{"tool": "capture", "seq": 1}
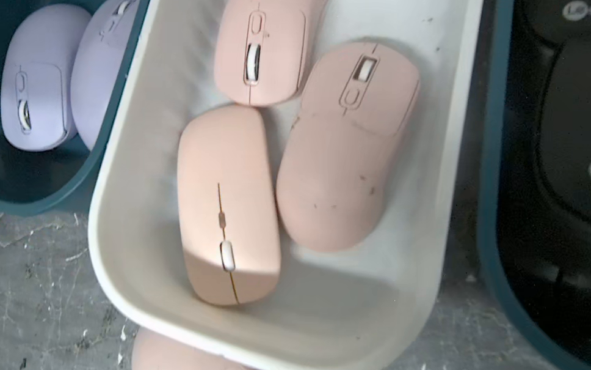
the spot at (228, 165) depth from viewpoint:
226 mm
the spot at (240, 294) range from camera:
218 mm
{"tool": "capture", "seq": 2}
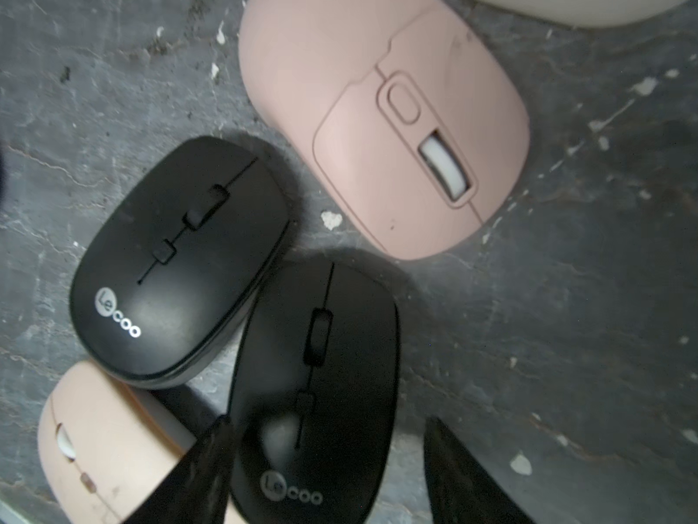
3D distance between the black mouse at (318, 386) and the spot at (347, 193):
59 mm
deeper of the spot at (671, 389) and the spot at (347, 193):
The spot at (671, 389)
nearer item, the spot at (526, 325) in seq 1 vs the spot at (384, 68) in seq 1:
The spot at (526, 325) in seq 1
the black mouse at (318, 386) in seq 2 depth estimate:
96 mm
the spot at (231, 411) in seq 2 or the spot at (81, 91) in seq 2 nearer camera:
The spot at (231, 411) in seq 2
